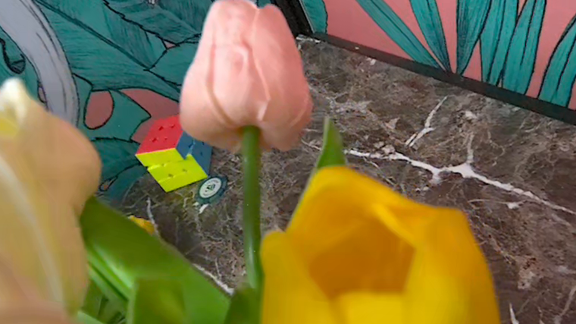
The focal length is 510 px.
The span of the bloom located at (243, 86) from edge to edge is 1.2 inches.
